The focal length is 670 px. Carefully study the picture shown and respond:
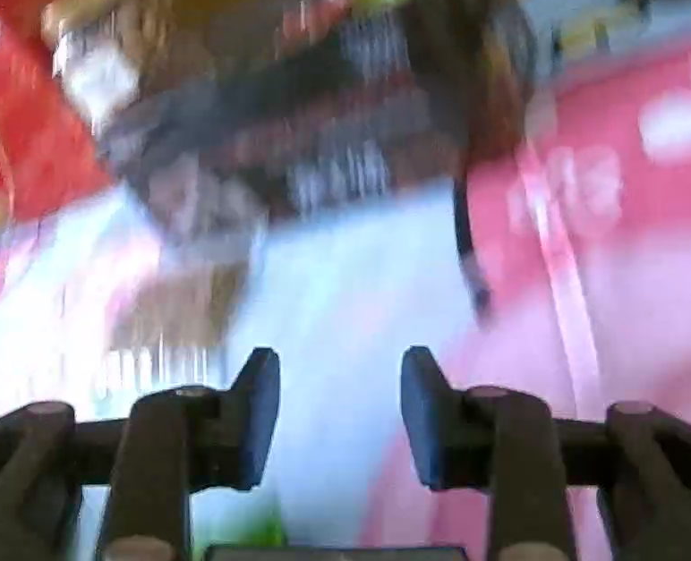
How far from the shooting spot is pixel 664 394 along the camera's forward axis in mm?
152

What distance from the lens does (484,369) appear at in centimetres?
19.3

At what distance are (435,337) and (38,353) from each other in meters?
0.274

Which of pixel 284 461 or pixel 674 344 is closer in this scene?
pixel 674 344

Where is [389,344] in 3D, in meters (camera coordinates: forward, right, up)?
(0.223, 0.015, -0.021)

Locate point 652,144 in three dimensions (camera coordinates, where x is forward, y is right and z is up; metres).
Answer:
(0.212, 0.108, 0.045)

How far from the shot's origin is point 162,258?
374 millimetres

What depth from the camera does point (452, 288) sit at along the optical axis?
0.224 metres

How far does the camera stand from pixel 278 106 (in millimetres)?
261

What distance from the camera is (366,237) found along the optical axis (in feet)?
0.896

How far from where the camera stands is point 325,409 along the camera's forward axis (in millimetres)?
219

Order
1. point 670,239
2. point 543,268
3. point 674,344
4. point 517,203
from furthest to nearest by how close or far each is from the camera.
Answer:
point 517,203 → point 543,268 → point 670,239 → point 674,344

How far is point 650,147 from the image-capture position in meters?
0.212

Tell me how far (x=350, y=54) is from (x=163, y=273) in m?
0.177

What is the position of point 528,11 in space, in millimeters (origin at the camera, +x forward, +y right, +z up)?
(351, 107, 153)

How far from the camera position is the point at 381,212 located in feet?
0.915

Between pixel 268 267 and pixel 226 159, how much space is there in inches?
2.04

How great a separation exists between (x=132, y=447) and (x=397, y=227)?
197mm

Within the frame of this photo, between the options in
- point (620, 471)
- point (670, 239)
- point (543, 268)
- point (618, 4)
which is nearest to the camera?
point (620, 471)

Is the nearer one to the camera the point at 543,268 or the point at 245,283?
the point at 543,268

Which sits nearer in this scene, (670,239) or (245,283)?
(670,239)

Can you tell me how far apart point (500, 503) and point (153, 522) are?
3.7 centimetres

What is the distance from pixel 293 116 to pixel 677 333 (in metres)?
0.170
